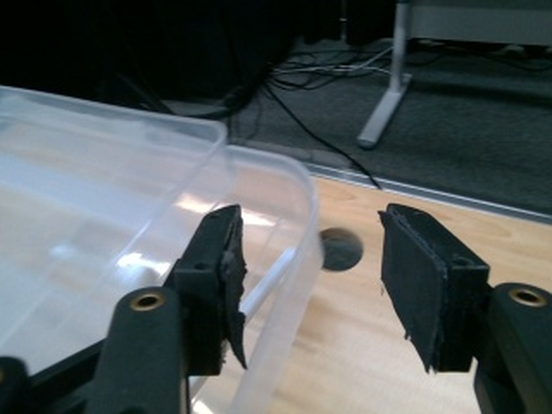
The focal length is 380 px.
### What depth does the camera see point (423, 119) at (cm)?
147 centimetres.

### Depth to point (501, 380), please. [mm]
65 millimetres.

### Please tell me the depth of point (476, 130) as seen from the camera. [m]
1.39 metres.

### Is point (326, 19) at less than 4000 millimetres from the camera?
Yes.

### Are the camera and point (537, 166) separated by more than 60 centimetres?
Yes.

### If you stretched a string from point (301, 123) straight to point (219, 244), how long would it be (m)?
1.53 metres.

